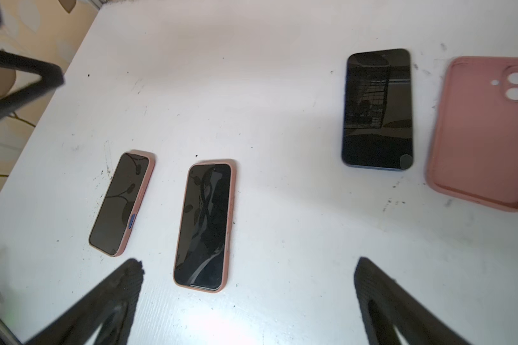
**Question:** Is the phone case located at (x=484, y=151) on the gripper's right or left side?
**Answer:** right

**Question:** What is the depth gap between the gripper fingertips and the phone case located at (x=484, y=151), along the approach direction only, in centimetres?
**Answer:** 12.3 cm

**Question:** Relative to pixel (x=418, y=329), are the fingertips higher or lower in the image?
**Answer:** higher

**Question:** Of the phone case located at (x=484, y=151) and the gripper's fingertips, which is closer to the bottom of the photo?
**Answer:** the gripper's fingertips

